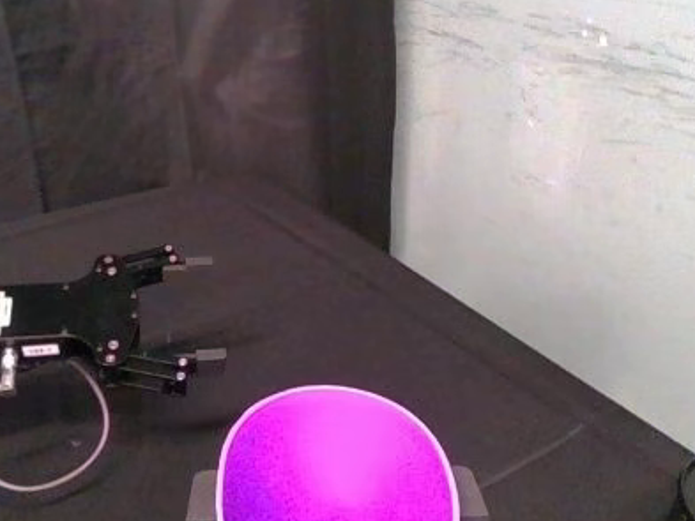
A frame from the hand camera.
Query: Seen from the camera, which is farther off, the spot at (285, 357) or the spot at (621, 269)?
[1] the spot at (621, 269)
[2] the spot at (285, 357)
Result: 1
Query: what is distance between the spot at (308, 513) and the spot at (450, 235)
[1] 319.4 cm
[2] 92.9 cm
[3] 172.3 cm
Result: 2
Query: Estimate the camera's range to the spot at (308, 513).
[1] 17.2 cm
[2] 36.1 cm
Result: 1
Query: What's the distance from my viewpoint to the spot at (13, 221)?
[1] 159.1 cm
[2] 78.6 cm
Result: 2
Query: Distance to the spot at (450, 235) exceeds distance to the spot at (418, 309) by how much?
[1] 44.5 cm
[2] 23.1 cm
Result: 1
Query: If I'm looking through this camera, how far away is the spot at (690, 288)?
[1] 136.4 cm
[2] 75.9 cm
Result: 2
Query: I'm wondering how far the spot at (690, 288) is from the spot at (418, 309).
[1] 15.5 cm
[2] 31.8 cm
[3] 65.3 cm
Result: 2
